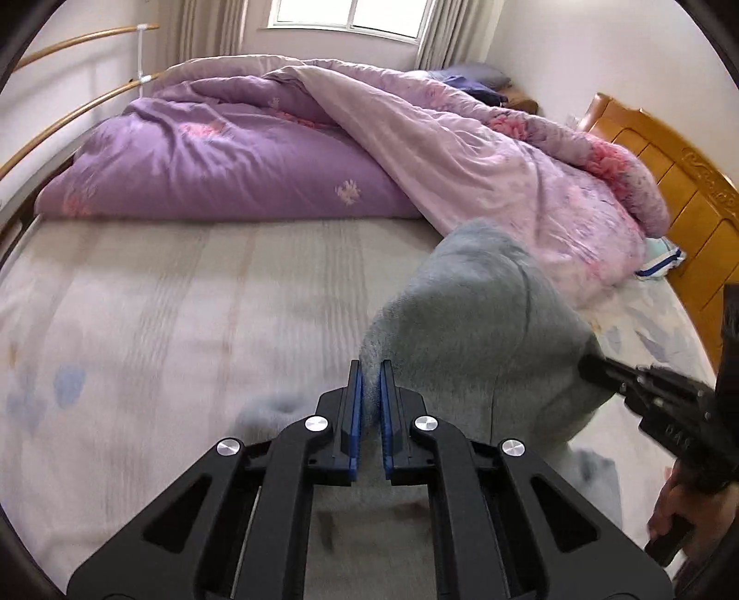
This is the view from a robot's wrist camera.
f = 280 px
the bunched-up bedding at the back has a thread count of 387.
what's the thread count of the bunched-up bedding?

387

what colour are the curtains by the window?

greyish beige

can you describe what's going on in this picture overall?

a gripper in the foreground is over a bed in a bright room, with a grey piece of fabric in front of it. a second gripper, held by a hand on the right, is touching the fabric too. bunched-up floral bedding lies further back on the bed, near a window.

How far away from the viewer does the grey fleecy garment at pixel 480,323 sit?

Roughly 147mm

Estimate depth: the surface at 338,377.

Roughly 258mm

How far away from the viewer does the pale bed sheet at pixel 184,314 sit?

Roughly 258mm

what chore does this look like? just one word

folding

